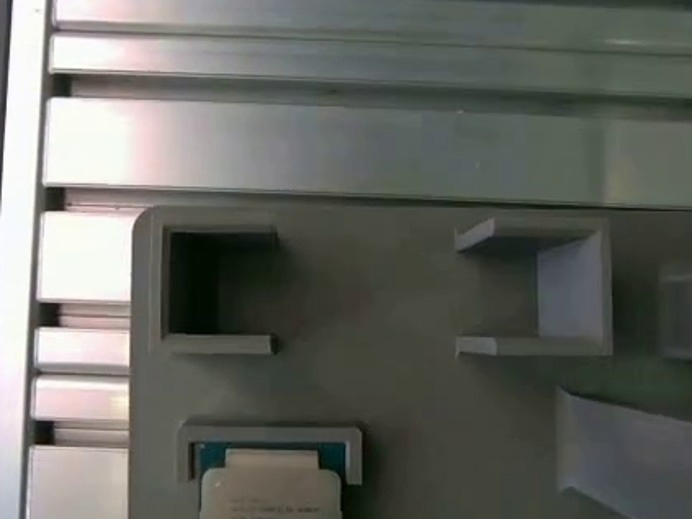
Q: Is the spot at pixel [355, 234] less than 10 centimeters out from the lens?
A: No
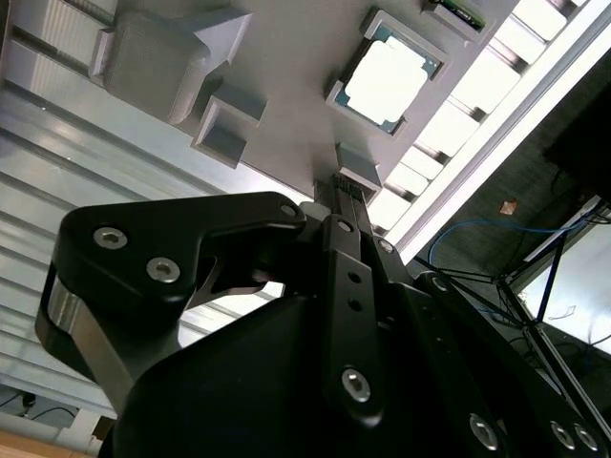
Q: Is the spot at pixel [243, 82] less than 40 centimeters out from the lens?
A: Yes
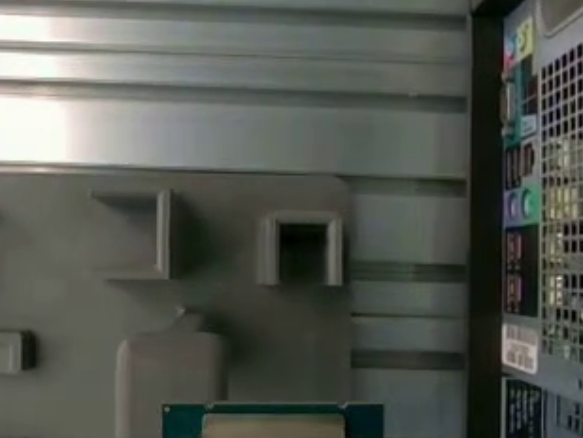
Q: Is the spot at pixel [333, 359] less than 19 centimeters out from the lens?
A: No
